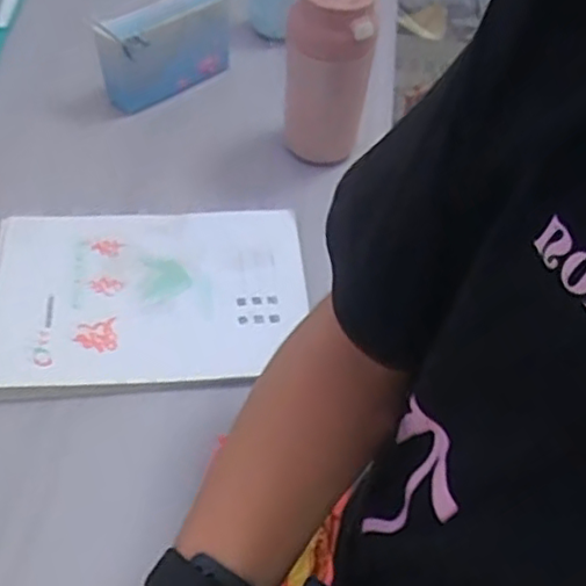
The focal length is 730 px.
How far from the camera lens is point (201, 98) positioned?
807 mm

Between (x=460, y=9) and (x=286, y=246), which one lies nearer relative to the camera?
(x=286, y=246)

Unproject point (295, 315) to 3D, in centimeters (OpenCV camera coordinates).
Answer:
(0.2, 1.8, 60.6)

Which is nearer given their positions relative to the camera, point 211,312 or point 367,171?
point 367,171

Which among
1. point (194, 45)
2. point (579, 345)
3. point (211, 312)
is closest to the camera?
point (579, 345)

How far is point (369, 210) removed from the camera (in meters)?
0.40

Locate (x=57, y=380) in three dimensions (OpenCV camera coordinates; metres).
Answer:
(-0.181, 0.067, 0.563)

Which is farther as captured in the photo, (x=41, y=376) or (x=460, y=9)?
(x=460, y=9)

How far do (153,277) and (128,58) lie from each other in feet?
0.80

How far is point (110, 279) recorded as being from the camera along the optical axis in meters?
0.63

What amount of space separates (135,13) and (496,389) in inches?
21.18

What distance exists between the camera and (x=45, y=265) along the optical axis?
0.62 metres

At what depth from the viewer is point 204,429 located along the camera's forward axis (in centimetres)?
56.1

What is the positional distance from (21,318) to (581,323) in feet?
1.38

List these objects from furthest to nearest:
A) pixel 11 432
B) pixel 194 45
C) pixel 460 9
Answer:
pixel 460 9
pixel 194 45
pixel 11 432

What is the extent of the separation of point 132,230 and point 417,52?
4.291ft

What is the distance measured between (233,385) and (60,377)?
5.22 inches

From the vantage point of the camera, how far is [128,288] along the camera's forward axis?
62.3cm

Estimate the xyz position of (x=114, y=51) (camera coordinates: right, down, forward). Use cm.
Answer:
(-17.3, -23.4, 71.0)

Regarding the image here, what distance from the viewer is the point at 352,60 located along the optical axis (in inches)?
25.69

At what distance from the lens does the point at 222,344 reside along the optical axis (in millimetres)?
589

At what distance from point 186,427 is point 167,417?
0.054ft

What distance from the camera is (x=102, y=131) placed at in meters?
0.75
